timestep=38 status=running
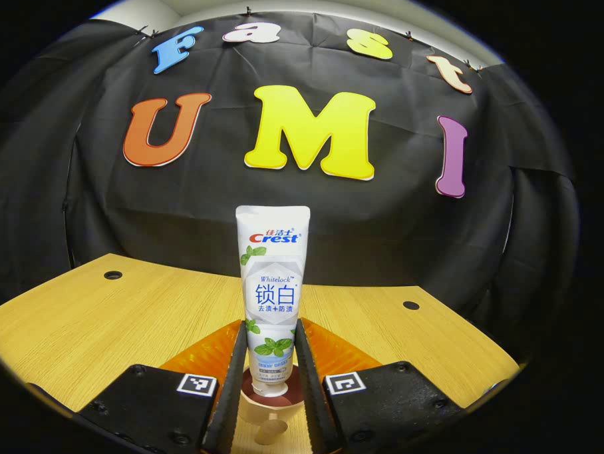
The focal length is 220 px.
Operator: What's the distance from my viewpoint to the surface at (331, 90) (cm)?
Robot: 53.1
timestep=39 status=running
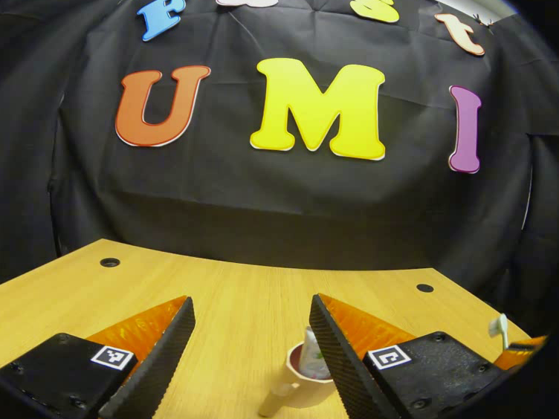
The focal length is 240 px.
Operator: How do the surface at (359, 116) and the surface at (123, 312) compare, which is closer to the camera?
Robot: surface at (123, 312)
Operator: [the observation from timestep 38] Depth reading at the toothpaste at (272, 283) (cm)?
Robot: 10.7
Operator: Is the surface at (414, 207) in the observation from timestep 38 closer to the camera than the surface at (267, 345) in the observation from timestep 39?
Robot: Nope
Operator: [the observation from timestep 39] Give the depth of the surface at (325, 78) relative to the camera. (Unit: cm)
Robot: 56.0
